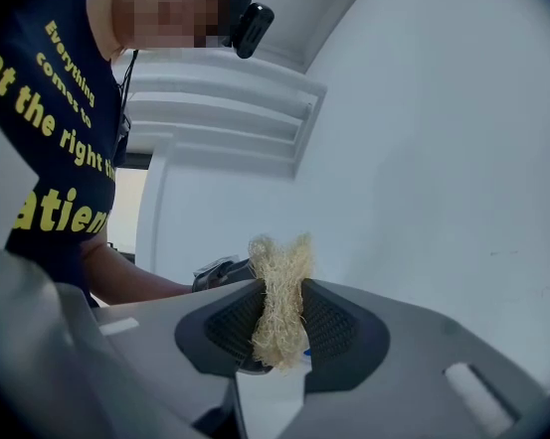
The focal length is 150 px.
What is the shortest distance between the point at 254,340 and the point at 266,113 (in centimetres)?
128.1

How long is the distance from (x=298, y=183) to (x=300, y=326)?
1040mm

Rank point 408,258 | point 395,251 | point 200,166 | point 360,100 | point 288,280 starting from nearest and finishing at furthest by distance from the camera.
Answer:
point 288,280 → point 408,258 → point 395,251 → point 360,100 → point 200,166

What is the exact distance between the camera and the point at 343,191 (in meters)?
0.61

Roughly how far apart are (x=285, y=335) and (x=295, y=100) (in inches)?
47.24

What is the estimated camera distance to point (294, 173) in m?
1.15

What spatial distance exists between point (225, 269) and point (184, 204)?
2.965ft

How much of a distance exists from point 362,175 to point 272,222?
701 mm

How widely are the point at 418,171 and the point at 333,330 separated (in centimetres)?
47.4

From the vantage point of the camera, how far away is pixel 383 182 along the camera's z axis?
42.0 cm

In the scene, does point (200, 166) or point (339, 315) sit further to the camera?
point (200, 166)

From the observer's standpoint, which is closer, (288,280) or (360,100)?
(288,280)

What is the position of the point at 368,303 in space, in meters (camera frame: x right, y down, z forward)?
(0.048, 0.045, 0.065)

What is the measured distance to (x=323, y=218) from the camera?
0.76 meters

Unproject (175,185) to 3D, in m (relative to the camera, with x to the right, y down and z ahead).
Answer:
(-0.675, -0.220, 0.903)

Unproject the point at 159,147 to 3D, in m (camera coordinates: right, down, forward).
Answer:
(-0.827, -0.489, 0.851)

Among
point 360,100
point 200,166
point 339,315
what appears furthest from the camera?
point 200,166

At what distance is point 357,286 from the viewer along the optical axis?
0.52 metres

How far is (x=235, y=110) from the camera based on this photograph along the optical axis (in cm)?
95.3

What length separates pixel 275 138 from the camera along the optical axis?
3.811ft

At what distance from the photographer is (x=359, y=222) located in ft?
1.73

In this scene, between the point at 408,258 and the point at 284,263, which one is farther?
the point at 408,258

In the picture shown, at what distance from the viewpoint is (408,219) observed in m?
0.34
